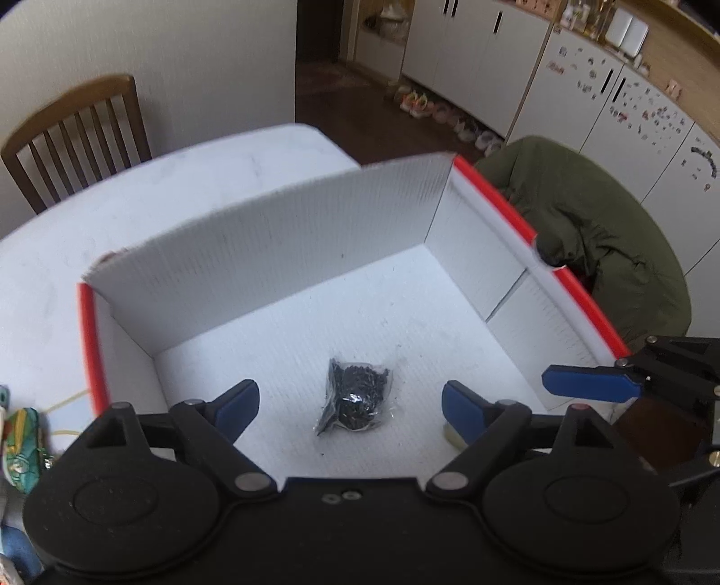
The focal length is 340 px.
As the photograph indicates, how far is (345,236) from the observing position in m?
0.257

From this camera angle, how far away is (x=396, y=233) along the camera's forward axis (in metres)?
0.288

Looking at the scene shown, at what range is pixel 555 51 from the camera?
105.1 cm

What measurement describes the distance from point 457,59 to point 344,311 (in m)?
2.085

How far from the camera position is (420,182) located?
0.247 m

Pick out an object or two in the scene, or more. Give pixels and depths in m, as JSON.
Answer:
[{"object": "white table", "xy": [180, 180], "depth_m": 0.351}, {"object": "white corrugated box", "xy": [270, 252], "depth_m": 0.228}]

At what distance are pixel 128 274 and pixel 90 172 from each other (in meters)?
0.965

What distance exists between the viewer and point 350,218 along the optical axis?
0.801ft

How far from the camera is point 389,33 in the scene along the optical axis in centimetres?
187.5

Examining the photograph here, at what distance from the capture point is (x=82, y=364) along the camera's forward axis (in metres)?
0.225

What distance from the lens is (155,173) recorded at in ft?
1.164

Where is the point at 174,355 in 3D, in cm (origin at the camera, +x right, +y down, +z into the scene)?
(-14.3, 3.9, 24.1)

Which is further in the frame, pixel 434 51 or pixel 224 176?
pixel 434 51

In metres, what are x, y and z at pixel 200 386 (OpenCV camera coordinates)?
(-0.116, 0.061, 0.232)

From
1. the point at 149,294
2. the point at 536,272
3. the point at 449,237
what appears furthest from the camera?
the point at 449,237

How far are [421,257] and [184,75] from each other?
3.295 feet

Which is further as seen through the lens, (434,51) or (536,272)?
(434,51)

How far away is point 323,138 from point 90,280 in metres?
0.358
